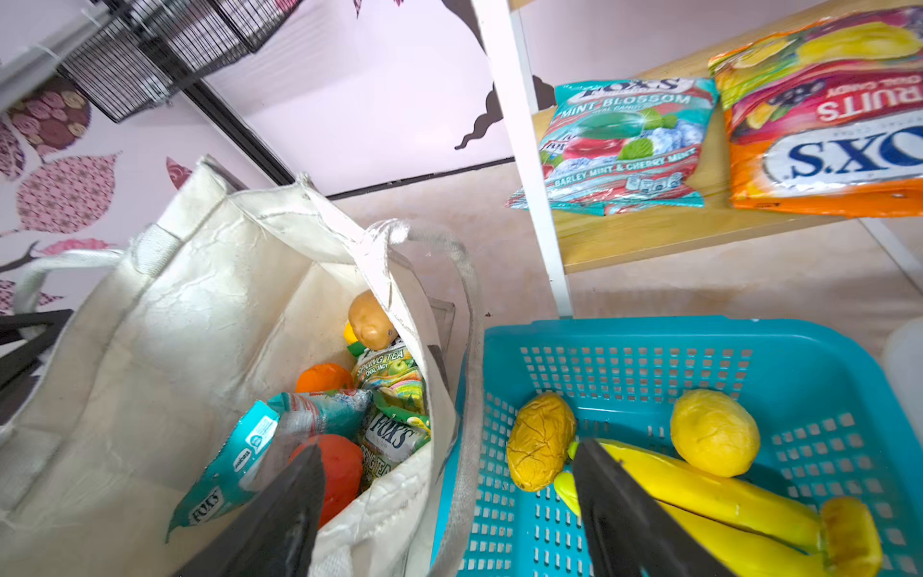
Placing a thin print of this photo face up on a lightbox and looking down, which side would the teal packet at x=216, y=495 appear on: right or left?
left
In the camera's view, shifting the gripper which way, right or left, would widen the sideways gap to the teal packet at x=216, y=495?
right
